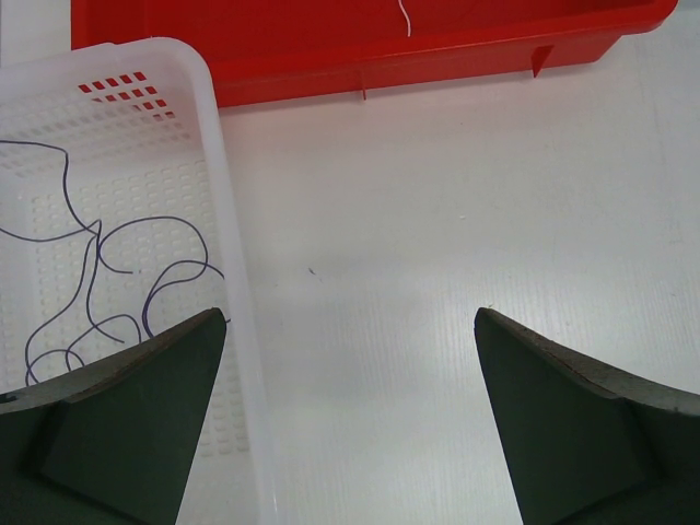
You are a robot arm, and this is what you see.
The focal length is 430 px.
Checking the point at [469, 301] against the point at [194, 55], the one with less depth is the point at [194, 55].
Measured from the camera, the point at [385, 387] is 35.0 centimeters away.
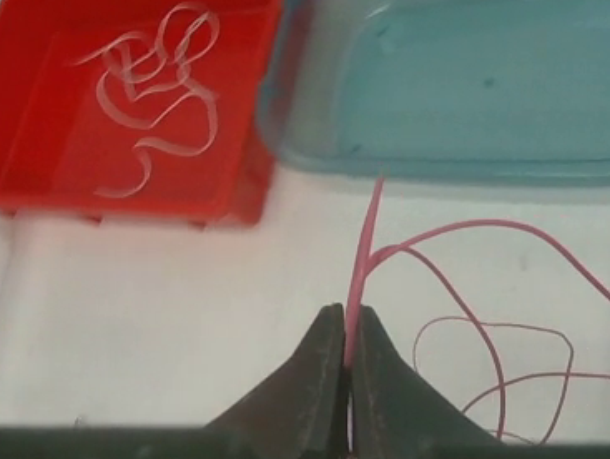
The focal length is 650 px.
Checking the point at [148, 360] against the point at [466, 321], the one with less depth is the point at [466, 321].
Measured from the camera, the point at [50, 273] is 75.6 centimeters away.
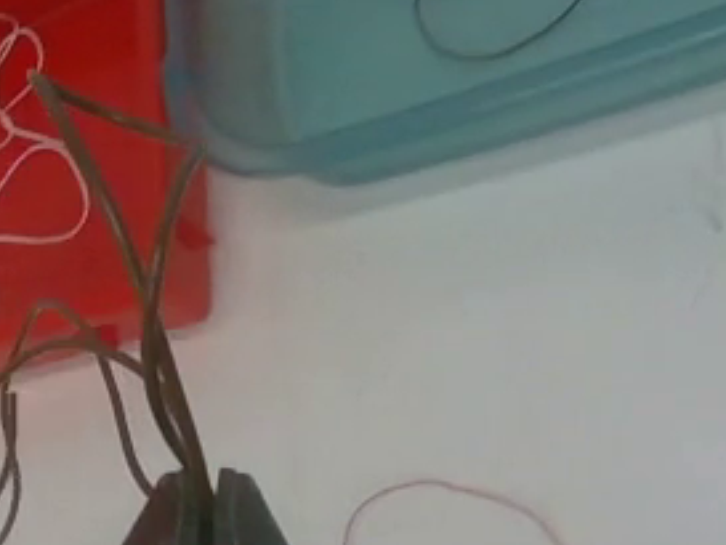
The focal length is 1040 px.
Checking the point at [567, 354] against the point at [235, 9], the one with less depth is the point at [567, 354].
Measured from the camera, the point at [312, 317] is 55.8 centimeters away.
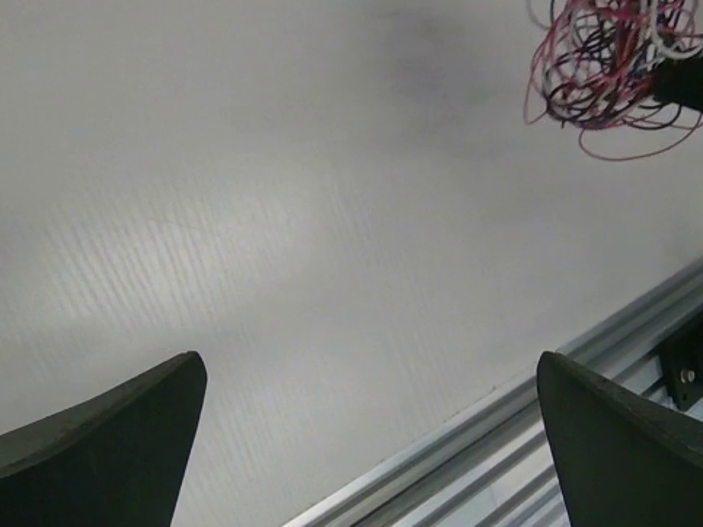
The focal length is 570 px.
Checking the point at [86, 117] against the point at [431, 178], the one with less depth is the point at [86, 117].
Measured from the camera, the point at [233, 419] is 29.1 centimeters away.
